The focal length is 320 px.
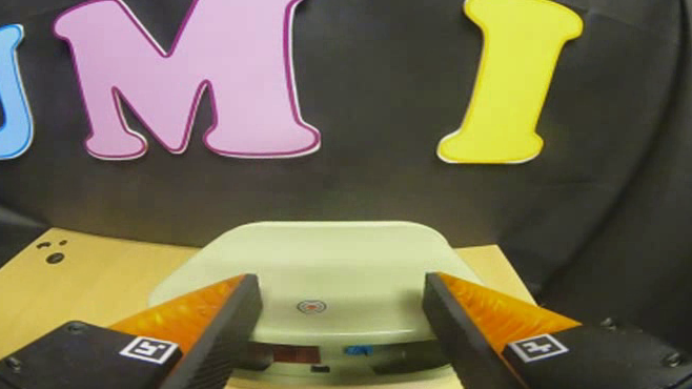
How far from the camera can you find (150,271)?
0.56 meters

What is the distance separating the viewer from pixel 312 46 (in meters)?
0.32

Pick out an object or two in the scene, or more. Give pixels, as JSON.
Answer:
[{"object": "pale lid", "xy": [319, 265]}, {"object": "red can", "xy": [298, 352]}, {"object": "blue scrap", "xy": [357, 350]}]

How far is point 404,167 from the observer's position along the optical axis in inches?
17.80

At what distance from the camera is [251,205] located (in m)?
0.50

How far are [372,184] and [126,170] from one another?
40.2 cm

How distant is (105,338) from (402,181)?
0.44m

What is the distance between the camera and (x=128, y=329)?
79 mm

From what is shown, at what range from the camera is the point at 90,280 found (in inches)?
19.25

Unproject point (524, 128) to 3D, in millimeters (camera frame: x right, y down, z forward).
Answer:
(264, -105, 405)

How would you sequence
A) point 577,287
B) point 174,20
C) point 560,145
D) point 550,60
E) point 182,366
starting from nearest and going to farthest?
point 182,366 < point 174,20 < point 550,60 < point 560,145 < point 577,287

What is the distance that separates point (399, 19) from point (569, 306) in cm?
74.8

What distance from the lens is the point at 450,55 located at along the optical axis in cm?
33.2

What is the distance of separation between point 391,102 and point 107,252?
2.355 ft

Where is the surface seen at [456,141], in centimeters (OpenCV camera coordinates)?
(15.5, -8.2, 42.1)

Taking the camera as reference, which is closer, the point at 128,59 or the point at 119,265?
the point at 128,59

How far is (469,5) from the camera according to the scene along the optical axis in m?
0.28

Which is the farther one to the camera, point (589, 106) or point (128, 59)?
point (589, 106)
